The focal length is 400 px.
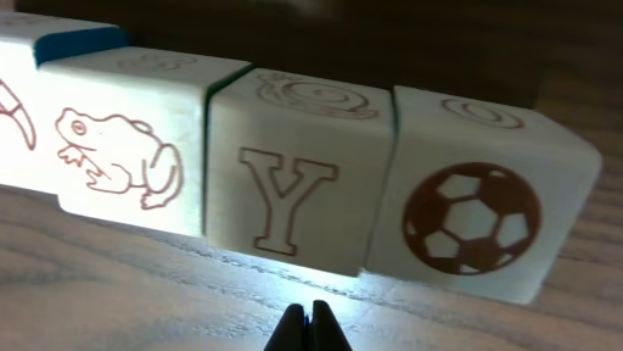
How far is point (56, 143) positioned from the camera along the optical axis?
0.230 ft

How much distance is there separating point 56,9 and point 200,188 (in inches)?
2.39

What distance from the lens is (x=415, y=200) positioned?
64 mm

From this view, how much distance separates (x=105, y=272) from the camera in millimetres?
121

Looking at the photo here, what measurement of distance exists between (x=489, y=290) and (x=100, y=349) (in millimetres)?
133

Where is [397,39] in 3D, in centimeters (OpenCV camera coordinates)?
(1.8, -2.8, 8.3)

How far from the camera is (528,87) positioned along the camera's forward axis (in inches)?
3.28

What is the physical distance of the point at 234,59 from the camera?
9.0cm

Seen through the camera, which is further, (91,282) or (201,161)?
(91,282)

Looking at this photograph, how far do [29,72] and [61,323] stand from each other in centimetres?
10.5

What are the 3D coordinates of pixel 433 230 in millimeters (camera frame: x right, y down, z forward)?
(20, 9, 66)

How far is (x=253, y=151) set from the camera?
65mm

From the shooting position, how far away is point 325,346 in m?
0.070

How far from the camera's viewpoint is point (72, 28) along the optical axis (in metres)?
0.075

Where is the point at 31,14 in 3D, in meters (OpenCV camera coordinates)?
(-0.066, -0.038, 0.092)

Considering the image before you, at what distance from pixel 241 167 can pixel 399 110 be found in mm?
29

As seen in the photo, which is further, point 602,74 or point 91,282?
point 91,282

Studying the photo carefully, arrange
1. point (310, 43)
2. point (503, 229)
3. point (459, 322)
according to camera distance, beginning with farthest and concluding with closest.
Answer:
point (459, 322)
point (310, 43)
point (503, 229)

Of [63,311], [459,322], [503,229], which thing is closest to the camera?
[503,229]

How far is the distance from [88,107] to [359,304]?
0.274 feet

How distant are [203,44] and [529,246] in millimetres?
77

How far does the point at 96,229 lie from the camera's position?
11.5 centimetres

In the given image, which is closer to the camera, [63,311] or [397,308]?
[397,308]
